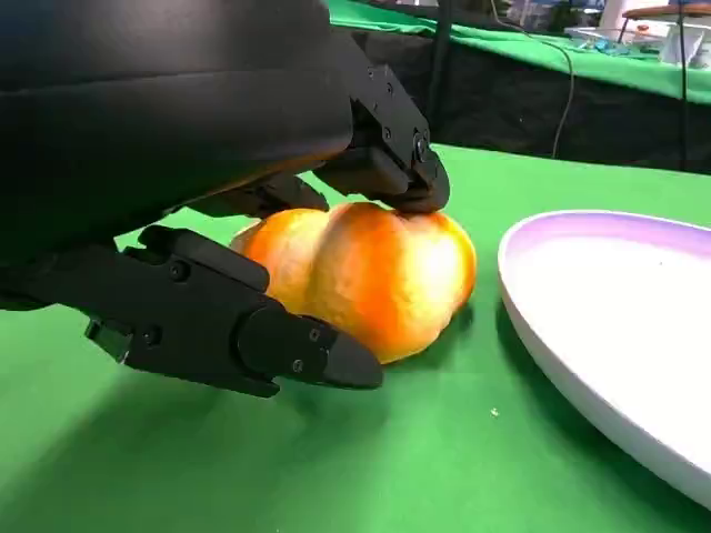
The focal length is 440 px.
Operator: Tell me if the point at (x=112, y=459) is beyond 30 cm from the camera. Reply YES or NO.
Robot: NO
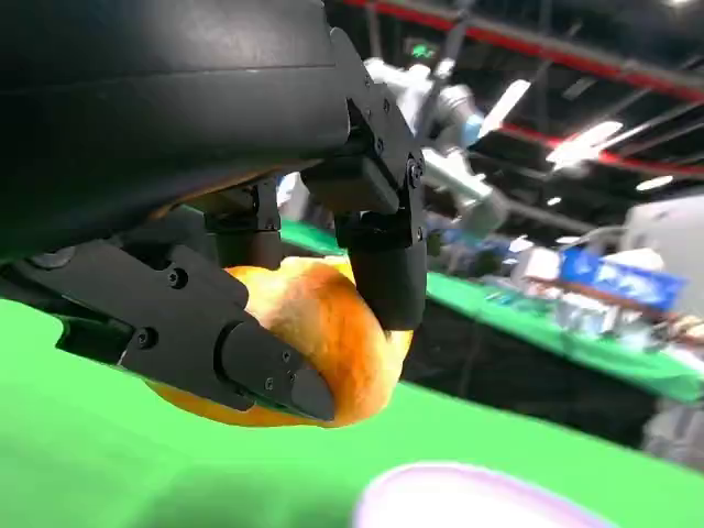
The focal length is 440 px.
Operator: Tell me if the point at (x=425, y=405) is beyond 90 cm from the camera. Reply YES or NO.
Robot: NO
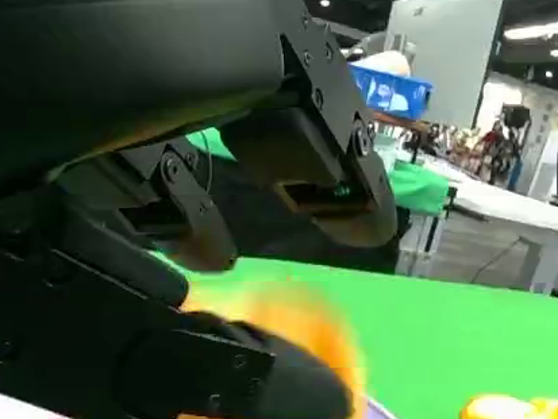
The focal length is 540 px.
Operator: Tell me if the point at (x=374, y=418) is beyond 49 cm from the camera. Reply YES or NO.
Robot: NO
